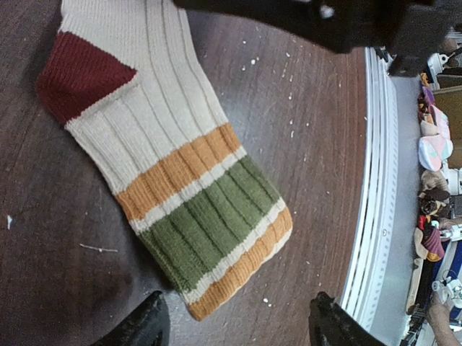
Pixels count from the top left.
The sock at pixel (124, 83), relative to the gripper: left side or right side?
left

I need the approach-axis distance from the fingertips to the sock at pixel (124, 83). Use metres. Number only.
0.049

